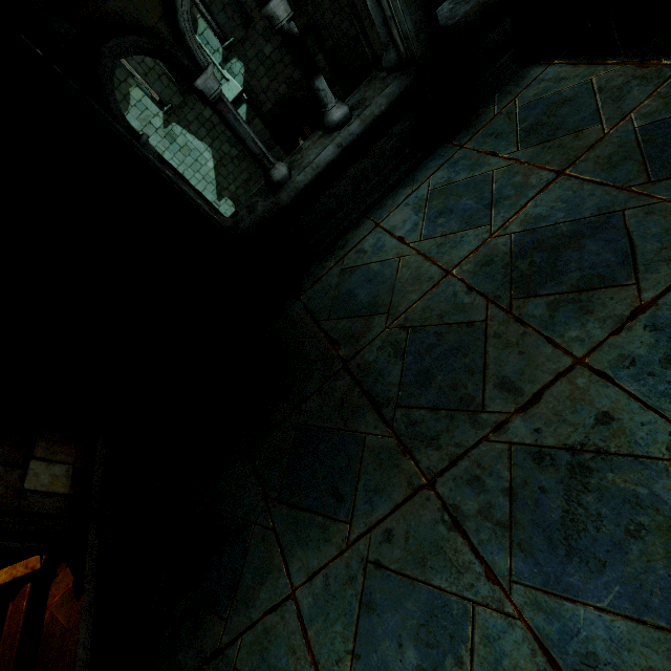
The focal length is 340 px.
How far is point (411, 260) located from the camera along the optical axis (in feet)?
11.9

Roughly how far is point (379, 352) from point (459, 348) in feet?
2.50

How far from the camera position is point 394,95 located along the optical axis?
3795mm

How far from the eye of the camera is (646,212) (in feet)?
8.43

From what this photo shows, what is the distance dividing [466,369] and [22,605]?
4.95 metres

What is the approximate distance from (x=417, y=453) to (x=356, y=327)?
1.46m

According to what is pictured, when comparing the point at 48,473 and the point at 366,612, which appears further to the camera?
the point at 48,473

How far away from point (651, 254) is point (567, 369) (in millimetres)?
1051

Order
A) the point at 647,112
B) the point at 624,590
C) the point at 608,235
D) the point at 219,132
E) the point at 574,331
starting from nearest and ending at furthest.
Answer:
the point at 624,590
the point at 574,331
the point at 608,235
the point at 647,112
the point at 219,132

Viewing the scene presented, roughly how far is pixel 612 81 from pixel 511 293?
2.59 m

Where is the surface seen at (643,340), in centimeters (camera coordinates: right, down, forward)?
(201, 3, 219)

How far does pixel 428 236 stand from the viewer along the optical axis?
3680mm

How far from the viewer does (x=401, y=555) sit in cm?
233

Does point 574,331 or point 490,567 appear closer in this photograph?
point 490,567

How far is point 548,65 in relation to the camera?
13.1ft

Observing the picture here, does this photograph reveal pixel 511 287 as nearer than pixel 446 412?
No

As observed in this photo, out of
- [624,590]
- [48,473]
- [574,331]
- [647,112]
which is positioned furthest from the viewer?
[48,473]

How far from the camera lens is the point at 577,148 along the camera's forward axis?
3.20 metres

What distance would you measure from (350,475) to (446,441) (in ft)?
2.78

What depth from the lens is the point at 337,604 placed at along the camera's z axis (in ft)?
7.87

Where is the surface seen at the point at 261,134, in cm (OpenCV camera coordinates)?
(-282, -767, 1282)

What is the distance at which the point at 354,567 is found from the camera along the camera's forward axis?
96.6 inches

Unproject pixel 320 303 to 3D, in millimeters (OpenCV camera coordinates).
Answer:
(-186, -391, 4102)
